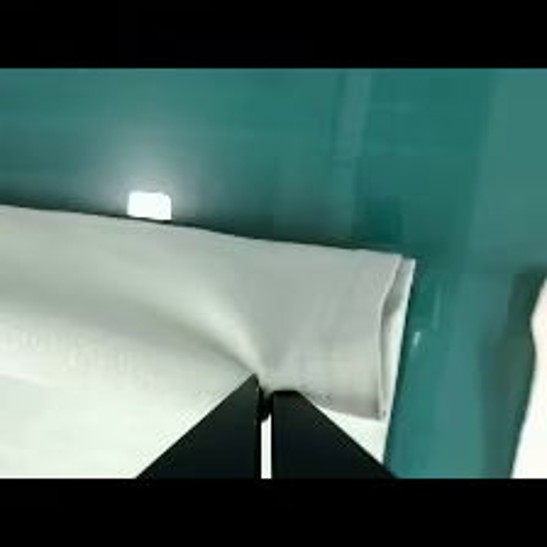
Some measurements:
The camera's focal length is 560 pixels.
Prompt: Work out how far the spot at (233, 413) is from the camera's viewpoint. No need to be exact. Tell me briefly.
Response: Depth: 5 inches.

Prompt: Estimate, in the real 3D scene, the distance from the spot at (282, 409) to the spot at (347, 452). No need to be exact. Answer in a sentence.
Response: It's about 1 inch.

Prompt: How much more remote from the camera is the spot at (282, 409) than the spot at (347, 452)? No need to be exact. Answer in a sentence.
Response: It's 1 inch deeper.

